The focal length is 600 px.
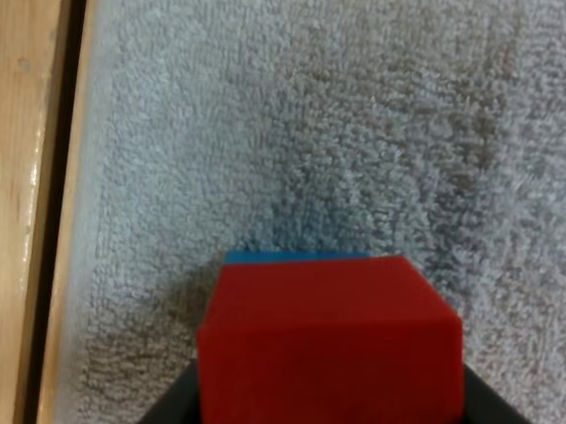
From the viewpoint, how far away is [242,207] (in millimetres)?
168

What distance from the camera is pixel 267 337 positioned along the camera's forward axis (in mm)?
83

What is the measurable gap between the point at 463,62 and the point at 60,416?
0.495ft

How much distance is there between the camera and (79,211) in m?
0.167

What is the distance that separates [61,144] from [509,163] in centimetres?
12.5

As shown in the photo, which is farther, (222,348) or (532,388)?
(532,388)

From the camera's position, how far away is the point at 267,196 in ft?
0.553

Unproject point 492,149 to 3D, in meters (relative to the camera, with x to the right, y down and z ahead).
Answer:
(0.059, -0.018, 0.171)

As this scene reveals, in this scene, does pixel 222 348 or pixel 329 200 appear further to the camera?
pixel 329 200

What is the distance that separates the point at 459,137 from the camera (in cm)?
17.0

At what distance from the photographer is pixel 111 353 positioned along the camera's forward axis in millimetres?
171

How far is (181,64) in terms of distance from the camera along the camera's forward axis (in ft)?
0.537

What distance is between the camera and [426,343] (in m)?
0.084

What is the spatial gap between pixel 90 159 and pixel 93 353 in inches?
2.15

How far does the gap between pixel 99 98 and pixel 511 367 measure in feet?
0.460

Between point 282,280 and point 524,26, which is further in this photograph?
point 524,26

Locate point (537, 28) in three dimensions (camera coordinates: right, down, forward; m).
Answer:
(0.070, -0.051, 0.168)

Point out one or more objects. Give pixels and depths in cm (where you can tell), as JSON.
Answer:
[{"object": "blue cube", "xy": [297, 254]}, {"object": "white mat", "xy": [362, 104], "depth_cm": 16.7}, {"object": "red cube", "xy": [330, 361], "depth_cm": 8.3}]
